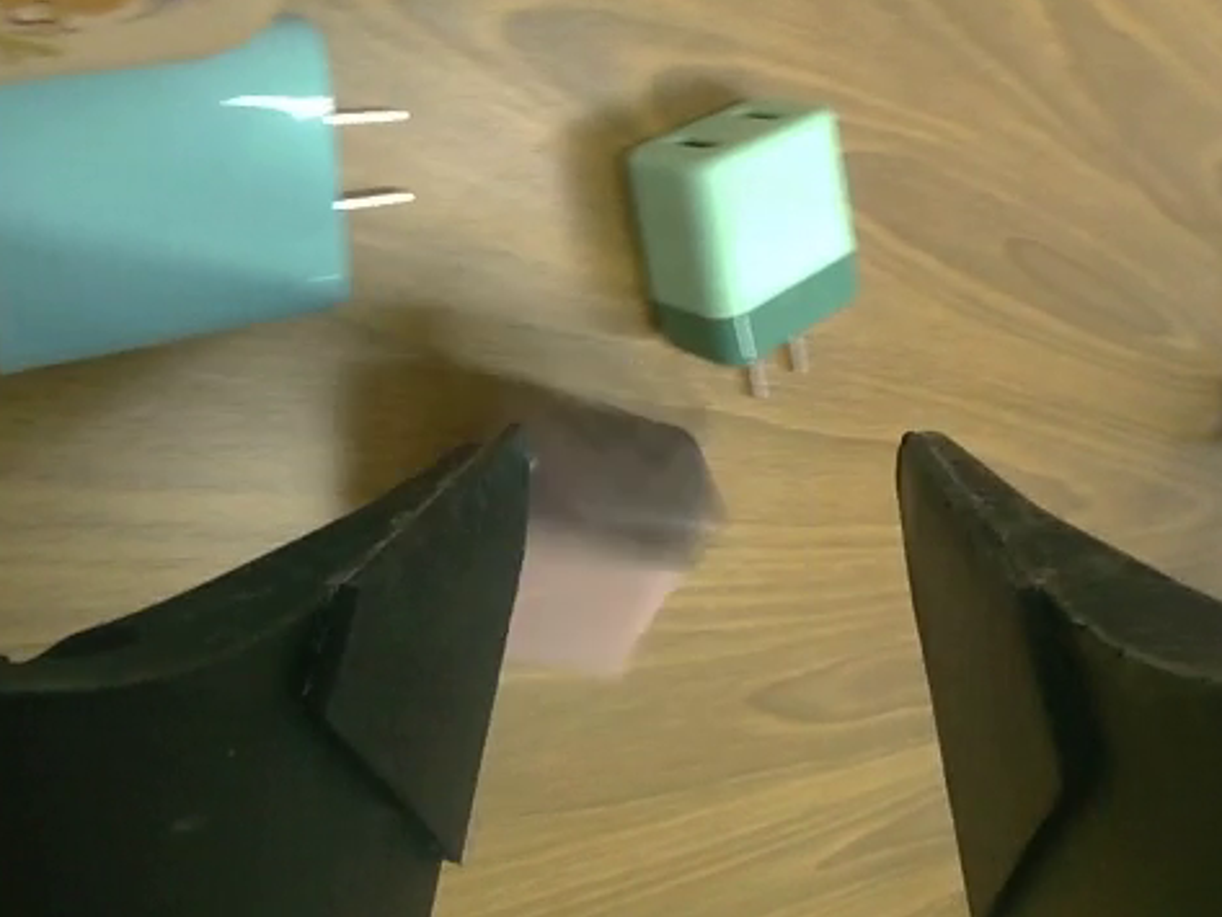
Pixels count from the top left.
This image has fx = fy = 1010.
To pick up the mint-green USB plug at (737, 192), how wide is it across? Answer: Approx. 44 millimetres
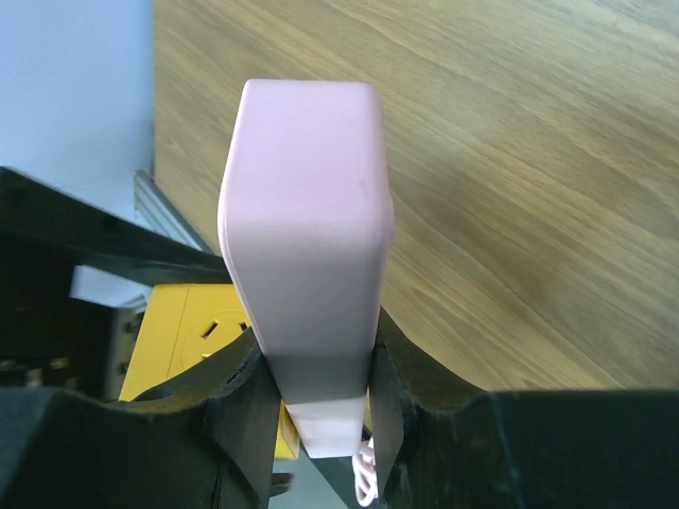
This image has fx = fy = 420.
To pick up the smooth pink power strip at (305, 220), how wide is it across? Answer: Approx. 28 millimetres
